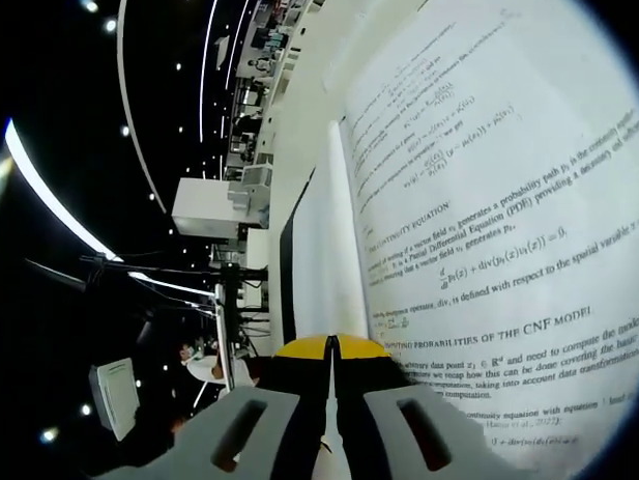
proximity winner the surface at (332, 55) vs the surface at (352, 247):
the surface at (352, 247)
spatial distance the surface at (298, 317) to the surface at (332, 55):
363 millimetres
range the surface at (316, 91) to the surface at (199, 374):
2199 millimetres
